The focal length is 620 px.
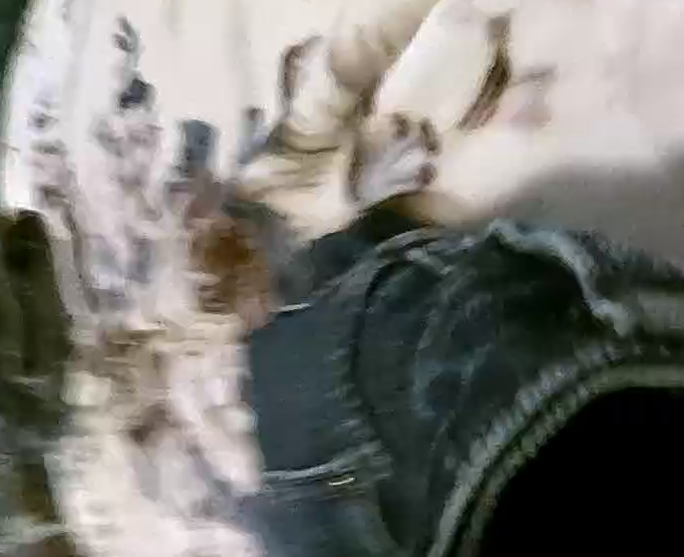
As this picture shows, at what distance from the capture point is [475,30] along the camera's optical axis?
0.501 feet

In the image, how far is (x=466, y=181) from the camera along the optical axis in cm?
16.3

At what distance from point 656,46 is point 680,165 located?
0.027 metres

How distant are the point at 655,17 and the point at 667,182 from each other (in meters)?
0.038

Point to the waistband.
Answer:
[591, 539]

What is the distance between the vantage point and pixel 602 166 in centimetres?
13.1

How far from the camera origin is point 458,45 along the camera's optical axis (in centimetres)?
15.8

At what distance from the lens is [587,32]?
0.128 metres

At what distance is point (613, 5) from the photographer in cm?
12.2

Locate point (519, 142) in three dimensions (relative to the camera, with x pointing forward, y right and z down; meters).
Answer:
(0.148, 0.043, -0.035)

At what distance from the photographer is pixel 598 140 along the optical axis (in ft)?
0.429

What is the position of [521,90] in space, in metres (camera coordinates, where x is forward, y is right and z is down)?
(0.146, 0.043, -0.048)

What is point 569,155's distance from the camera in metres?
0.138

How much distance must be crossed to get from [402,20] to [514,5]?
36 millimetres
